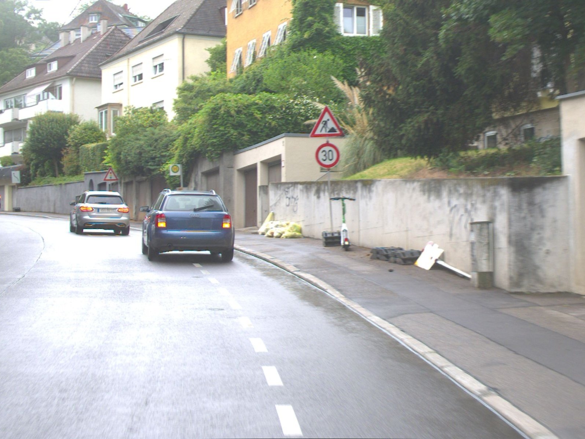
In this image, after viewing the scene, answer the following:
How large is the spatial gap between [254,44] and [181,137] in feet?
31.1

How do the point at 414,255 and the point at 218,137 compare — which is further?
the point at 218,137

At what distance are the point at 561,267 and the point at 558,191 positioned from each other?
1.04 meters

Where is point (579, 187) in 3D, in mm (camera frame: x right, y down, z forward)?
(3932, -437, 17117)

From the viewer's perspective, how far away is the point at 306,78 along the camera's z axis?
4754 centimetres

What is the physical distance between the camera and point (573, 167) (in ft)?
66.3

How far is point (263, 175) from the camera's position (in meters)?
46.0

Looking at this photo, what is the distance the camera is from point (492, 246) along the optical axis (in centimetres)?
1790

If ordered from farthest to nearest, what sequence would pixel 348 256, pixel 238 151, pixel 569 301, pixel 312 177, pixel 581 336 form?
1. pixel 238 151
2. pixel 312 177
3. pixel 348 256
4. pixel 569 301
5. pixel 581 336

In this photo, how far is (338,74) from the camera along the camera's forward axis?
160 feet

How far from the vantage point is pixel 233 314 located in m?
15.5

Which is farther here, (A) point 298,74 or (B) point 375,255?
(A) point 298,74

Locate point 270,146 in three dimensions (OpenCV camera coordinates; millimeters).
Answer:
(-763, -2526, 43861)

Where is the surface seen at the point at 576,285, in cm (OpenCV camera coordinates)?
(388, 89, 1707)

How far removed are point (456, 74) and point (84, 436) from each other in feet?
54.8

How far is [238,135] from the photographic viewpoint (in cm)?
4695

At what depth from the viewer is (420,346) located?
40.5 ft

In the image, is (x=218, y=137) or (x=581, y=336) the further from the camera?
(x=218, y=137)

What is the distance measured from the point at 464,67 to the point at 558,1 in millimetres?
2117

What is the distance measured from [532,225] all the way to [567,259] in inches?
26.0

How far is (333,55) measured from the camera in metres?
48.3

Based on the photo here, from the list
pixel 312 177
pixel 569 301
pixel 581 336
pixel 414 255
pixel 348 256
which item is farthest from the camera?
pixel 312 177

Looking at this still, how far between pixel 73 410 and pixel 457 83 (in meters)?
16.1
